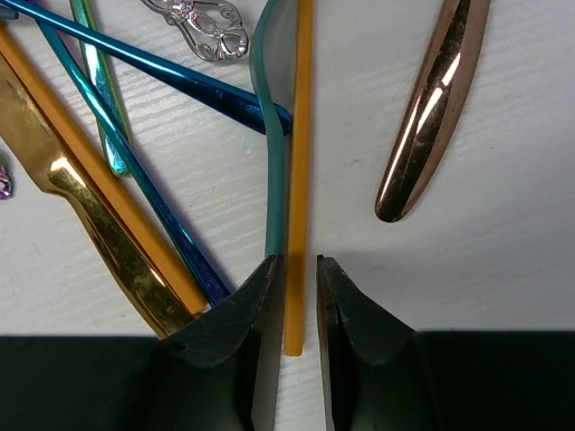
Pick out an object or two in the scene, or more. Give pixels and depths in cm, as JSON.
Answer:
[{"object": "orange chopstick", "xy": [299, 139], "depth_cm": 15.0}]

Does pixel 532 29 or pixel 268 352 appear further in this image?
pixel 532 29

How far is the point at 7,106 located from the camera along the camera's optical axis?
163 mm

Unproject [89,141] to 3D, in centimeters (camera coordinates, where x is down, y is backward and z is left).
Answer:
(-2.7, -16.3, 7.3)

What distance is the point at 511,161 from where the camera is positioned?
0.146m

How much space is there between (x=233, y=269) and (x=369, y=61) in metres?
0.088

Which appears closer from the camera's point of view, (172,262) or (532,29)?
(532,29)

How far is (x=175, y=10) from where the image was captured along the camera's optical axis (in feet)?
0.491

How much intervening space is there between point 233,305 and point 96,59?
0.110 m

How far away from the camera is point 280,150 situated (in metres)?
0.149

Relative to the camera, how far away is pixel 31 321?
181mm

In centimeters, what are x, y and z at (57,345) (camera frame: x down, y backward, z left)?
(1.0, -3.4, 1.8)

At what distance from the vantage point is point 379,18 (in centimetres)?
14.4

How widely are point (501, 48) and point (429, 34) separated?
24 mm

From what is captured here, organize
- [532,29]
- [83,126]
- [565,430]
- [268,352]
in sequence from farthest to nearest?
[83,126] → [532,29] → [268,352] → [565,430]

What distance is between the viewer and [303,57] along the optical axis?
0.480ft

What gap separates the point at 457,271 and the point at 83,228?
0.462 feet

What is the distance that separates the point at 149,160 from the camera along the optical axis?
16.3 centimetres
